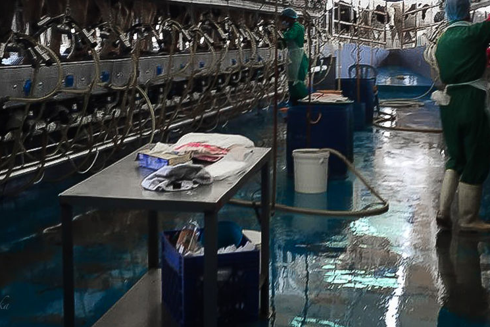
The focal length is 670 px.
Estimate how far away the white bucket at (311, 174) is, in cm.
484.8
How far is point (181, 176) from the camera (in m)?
2.123
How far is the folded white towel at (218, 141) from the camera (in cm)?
277.1
